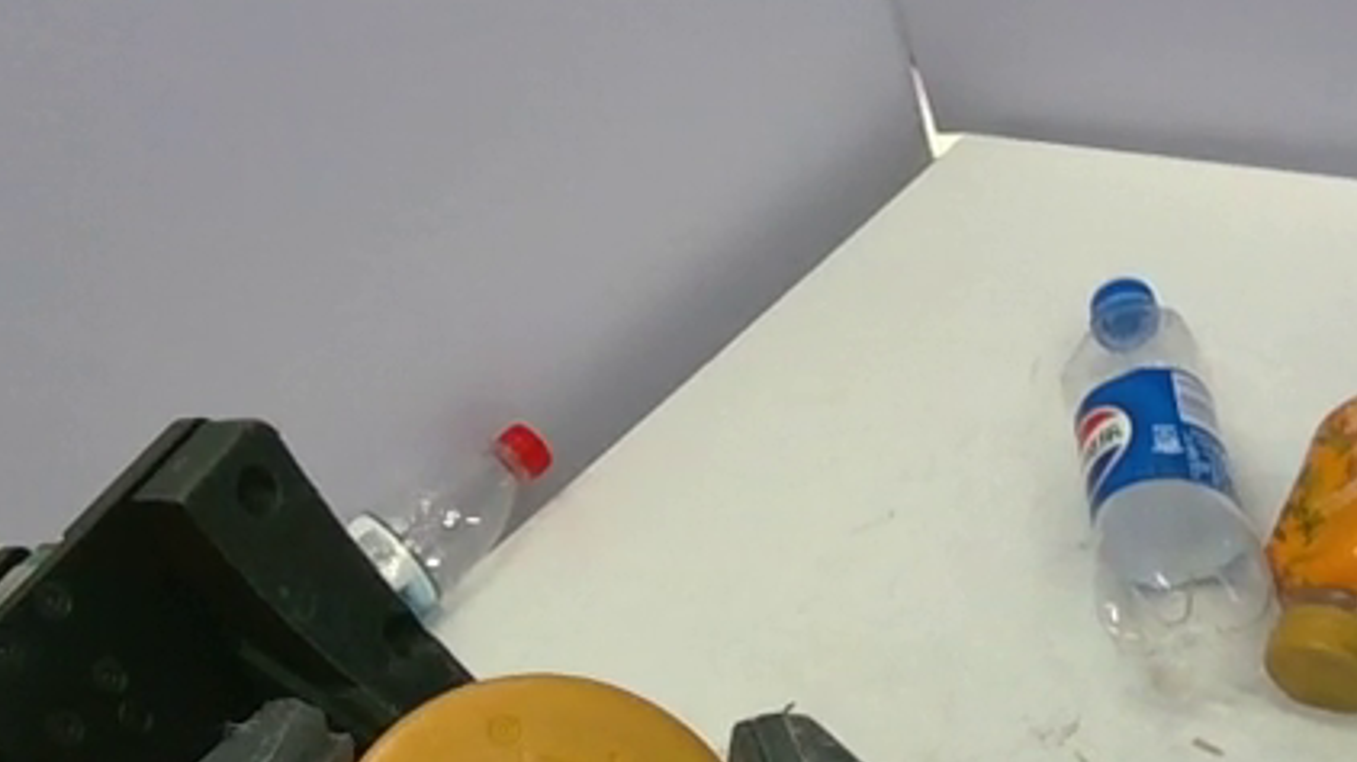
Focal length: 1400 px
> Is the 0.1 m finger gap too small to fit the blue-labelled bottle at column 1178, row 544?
no
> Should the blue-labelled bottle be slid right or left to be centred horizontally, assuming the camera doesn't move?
left
